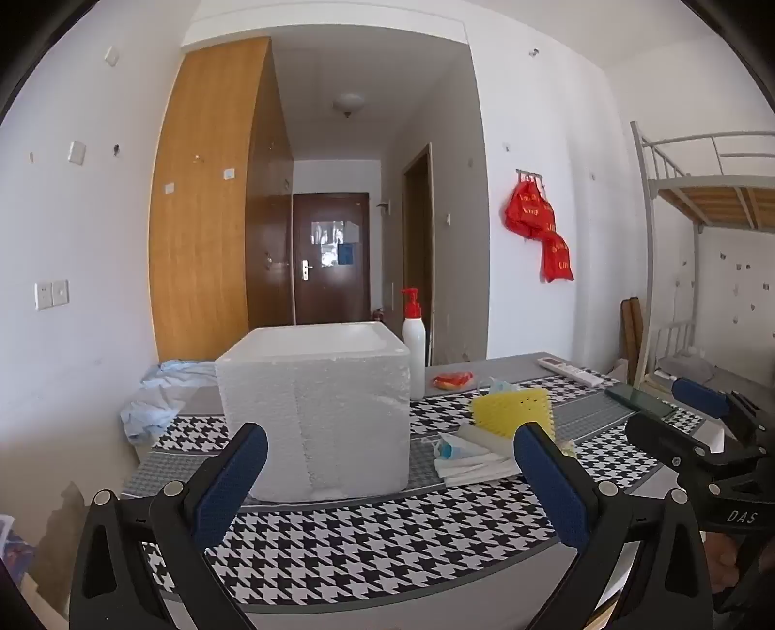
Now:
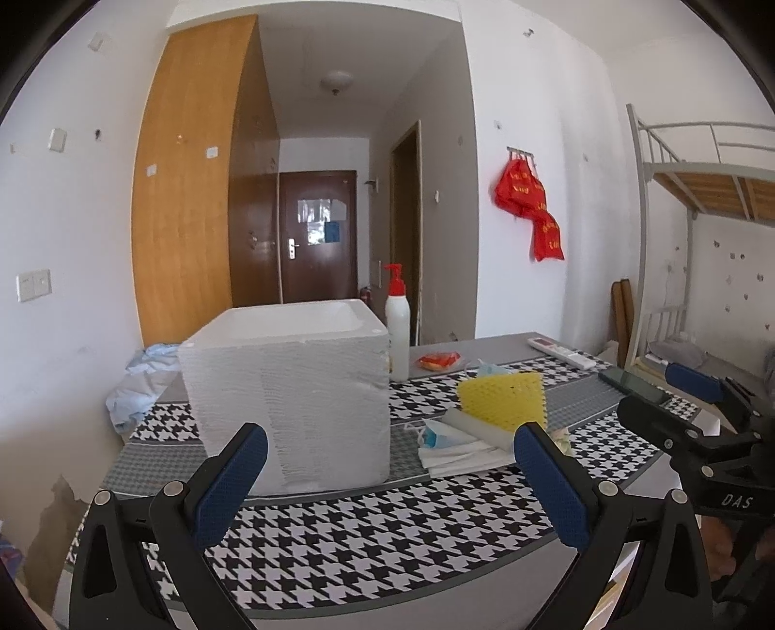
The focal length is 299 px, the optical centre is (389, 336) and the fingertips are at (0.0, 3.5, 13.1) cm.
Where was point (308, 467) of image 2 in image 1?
[332, 475]
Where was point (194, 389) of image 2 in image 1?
[229, 401]
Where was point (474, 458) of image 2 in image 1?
[487, 468]
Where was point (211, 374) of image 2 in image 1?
[246, 388]
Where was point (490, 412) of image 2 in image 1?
[501, 426]
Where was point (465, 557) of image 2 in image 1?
[478, 556]
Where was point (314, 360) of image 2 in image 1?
[343, 376]
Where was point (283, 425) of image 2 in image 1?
[311, 435]
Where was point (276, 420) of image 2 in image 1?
[306, 430]
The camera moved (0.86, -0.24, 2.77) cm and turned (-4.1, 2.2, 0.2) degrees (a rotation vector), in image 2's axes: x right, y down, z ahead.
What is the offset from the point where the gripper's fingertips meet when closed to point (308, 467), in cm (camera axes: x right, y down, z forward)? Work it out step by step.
Same point in image 1: (332, 475)
Lens distortion: small
With the camera's turn undone = (332, 475) rotated by (4.1, -2.2, -0.2) degrees = (322, 451)
Parallax in y = 451 - 467 = -16 px
Pixels from centre = 451 - 336 = 115 px
Depth = (focal length * move down - pixels from centre * move ahead) / parallax = (299 * (-0.24) - 115 * 2.77) / (-16) = (-71.76 - 318.55) / (-16) = -390.31 / (-16) = 24.4 cm
Right of the camera ≈ -7.3 cm
Down from the camera ≈ 11.8 cm
Offset = (right, down, depth) - fingertips = (-7.3, 11.8, 24.4) - (0.0, 3.5, 13.1) = (-7.3, 8.3, 11.3) cm
Between the fingers? no
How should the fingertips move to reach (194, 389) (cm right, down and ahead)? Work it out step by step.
Same point in image 1: (229, 401)
Lens distortion: too large to triangulate
Depth by eye ≈ 20.3 cm
Right of the camera ≈ -15.9 cm
Down from the camera ≈ 4.3 cm
Offset = (right, down, depth) - fingertips = (-15.9, 4.3, 20.3) - (0.0, 3.5, 13.1) = (-15.9, 0.8, 7.2) cm
Between the fingers? no
